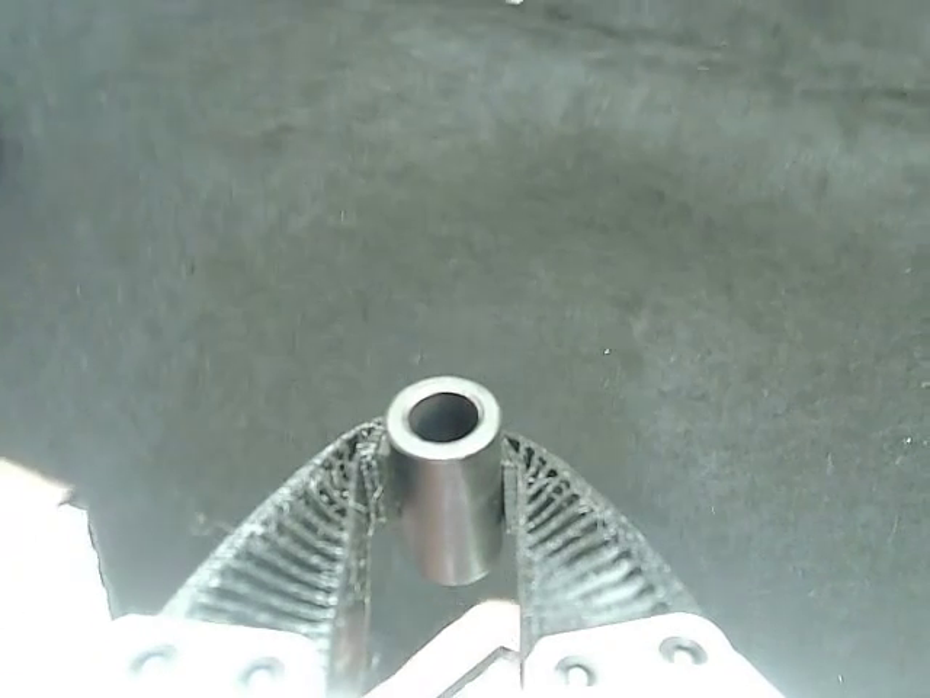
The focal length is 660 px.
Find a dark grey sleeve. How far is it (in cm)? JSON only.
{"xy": [443, 487], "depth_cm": 11.5}
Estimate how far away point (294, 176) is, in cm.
25.0
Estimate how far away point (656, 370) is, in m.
0.238
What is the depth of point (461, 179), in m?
0.243
